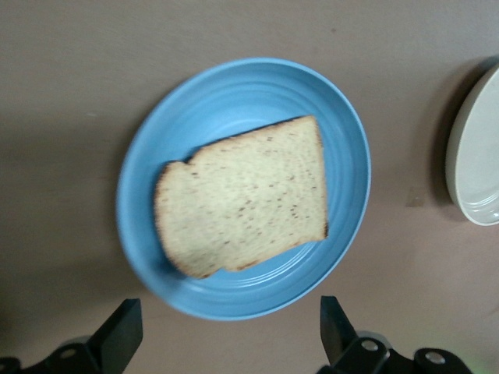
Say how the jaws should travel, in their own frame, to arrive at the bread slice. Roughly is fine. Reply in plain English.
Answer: Go 0 centimeters to the right, 5 centimeters up and 7 centimeters forward.
